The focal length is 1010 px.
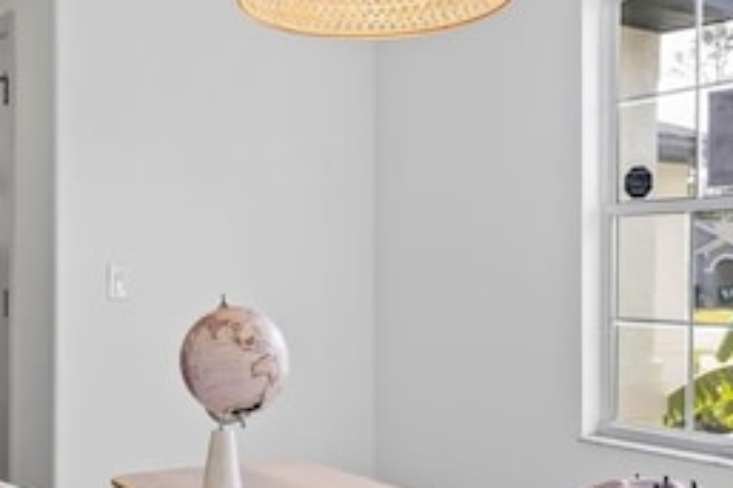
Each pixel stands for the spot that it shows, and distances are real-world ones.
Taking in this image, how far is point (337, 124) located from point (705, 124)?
1441 millimetres

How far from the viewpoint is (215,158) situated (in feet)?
12.3

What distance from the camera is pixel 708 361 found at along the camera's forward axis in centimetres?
315

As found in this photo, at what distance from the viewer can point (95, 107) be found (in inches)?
135

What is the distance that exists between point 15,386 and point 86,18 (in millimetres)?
1365

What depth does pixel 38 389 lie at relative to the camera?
11.3 ft

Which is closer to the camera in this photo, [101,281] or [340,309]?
[101,281]

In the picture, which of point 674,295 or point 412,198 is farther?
point 412,198

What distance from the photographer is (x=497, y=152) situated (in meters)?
3.63

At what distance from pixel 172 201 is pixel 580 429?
63.2 inches

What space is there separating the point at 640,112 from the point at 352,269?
130cm

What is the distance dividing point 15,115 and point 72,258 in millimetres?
701

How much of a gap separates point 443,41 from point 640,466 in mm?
1668

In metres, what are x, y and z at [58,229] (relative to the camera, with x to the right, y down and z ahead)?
(-1.05, -0.05, 3.33)

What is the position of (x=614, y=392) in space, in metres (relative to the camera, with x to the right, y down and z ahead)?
(0.78, 0.48, 3.35)

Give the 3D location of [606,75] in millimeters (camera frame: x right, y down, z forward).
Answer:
(756, -539, 3417)

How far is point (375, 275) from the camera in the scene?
416cm

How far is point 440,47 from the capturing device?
387 cm

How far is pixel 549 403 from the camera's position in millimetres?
3432

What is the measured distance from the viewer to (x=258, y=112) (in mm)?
3868

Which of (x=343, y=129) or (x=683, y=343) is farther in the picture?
(x=343, y=129)
